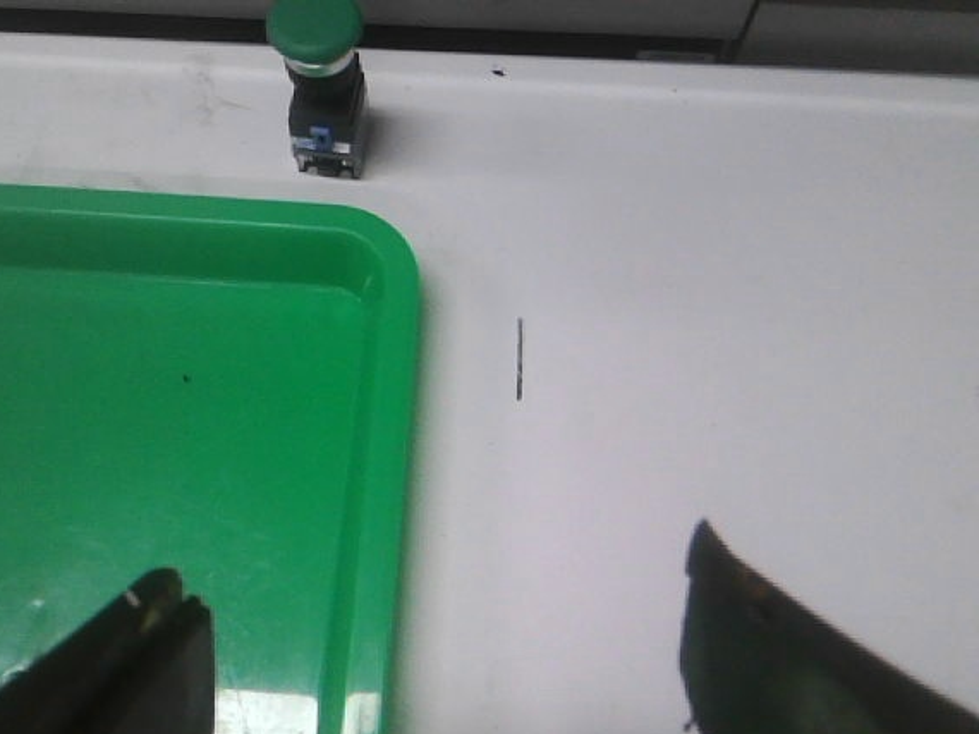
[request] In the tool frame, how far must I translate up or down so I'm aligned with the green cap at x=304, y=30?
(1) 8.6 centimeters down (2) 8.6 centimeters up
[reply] 2
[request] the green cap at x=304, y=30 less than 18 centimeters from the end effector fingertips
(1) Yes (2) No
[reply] 2
